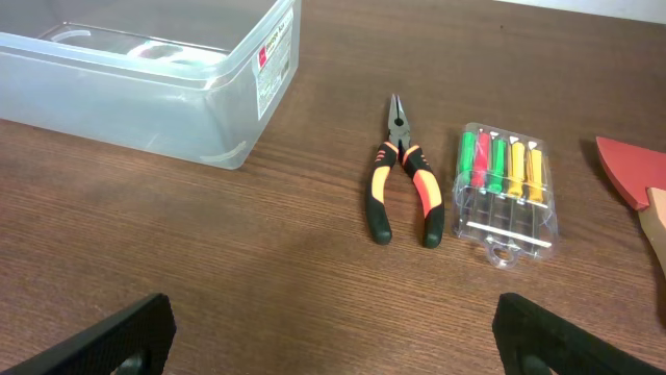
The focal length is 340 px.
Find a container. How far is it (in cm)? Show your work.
Location: (505, 219)
Edge pixels: (453, 194), (552, 197)
Span in the image = sqrt((552 - 453)**2 + (197 - 194)**2) = 99 px
Physical span ~ 7.3 cm
Distance = focal length * physical span / span in the image = 340 * 7.3 / 99 = 25.1 cm
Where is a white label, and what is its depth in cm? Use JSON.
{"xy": [274, 53], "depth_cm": 26.5}
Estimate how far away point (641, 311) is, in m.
0.217
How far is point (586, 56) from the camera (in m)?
0.419
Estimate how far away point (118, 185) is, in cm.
26.0
